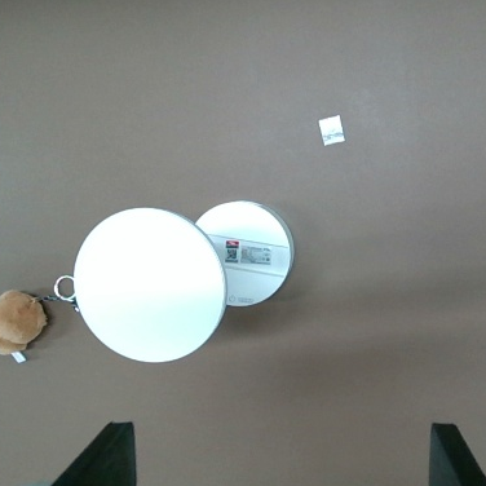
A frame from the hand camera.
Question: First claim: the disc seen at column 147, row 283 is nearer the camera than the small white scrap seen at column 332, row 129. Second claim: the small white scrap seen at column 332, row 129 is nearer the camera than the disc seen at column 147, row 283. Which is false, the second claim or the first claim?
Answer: The second claim.

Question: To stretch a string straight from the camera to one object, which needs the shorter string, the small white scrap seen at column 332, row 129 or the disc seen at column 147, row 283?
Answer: The disc.

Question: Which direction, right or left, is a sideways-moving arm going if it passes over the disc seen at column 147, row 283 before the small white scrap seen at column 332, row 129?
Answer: Right.

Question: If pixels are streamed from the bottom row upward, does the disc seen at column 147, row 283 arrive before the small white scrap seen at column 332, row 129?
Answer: Yes.

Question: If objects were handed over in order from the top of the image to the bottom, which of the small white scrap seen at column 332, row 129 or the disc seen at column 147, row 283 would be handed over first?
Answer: The small white scrap.

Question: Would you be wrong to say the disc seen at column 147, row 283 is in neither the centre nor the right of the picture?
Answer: No.

